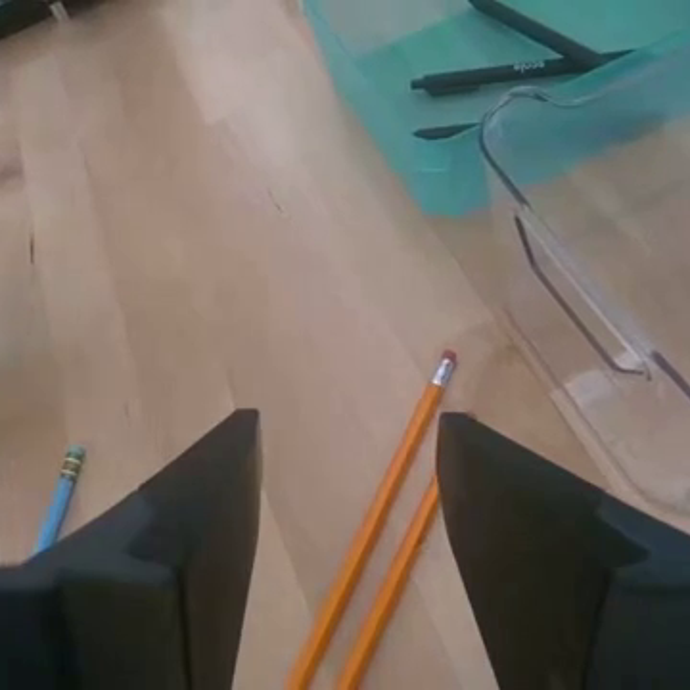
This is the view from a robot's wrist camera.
### If the light-blue pencil near (75, 457) should be pushed toward the orange pencil near (420, 420), do the fingers go on its right or left side in the camera image?
left

### In the camera view, does sliding the light-blue pencil near (75, 457) toward the orange pencil near (420, 420) mean moving it left or right?
right

